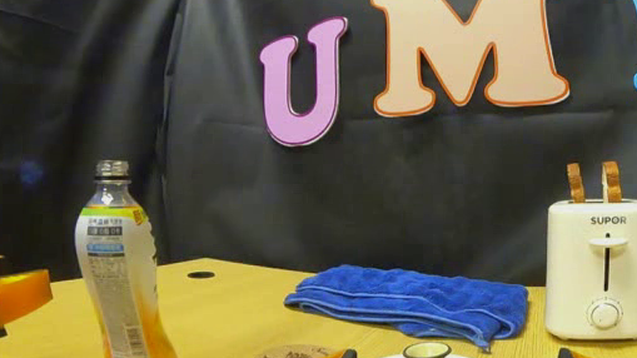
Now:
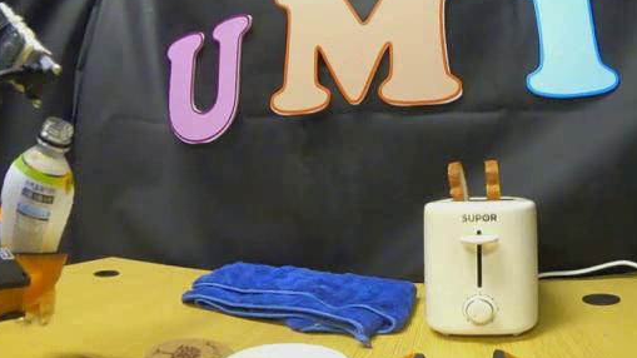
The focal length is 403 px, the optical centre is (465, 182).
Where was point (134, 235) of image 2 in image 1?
[230, 237]
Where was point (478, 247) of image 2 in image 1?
[607, 250]
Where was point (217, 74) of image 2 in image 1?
[314, 77]
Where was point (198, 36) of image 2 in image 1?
[291, 40]
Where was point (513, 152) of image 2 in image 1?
[623, 152]
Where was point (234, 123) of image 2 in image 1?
[335, 125]
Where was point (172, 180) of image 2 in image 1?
[269, 183]
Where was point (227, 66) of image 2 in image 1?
[324, 69]
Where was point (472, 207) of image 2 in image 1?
[598, 209]
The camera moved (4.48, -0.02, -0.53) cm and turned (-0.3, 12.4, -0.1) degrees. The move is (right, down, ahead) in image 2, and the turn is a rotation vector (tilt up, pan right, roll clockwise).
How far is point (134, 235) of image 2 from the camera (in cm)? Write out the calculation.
Same point in image 1: (230, 237)
Lens distortion: too large to triangulate
Depth by eye ≈ 73.2 cm
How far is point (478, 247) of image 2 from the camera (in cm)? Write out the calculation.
Same point in image 1: (607, 250)
Lens distortion: too large to triangulate
Depth by eye ≈ 42.6 cm
